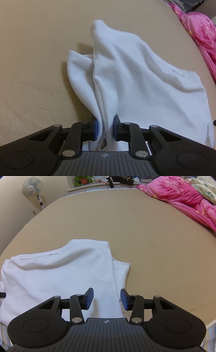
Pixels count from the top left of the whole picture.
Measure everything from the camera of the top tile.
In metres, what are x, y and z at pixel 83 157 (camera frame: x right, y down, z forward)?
(-0.014, 0.039, 0.061)

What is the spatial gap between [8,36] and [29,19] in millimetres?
59

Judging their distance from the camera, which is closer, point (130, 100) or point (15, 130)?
point (15, 130)

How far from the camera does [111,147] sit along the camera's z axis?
5.11 inches

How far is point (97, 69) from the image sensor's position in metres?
0.151

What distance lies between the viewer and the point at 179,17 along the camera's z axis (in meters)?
1.086

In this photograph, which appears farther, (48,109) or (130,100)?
(130,100)

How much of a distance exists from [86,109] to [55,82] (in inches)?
2.18

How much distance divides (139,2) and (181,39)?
334mm

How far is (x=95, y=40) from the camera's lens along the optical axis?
16.0cm

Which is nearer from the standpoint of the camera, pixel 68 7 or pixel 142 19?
pixel 68 7

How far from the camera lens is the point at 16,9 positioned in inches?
6.39

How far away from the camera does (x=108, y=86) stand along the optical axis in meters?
0.149

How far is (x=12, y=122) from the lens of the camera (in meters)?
0.106

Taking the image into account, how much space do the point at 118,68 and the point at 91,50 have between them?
0.080 metres

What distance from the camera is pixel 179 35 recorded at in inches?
25.18

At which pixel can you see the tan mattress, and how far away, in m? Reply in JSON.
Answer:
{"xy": [26, 50], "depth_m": 0.148}

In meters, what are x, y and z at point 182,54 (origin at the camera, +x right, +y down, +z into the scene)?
(0.342, -0.153, 0.484)

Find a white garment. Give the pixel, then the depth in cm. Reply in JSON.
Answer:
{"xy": [134, 79], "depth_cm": 17.1}
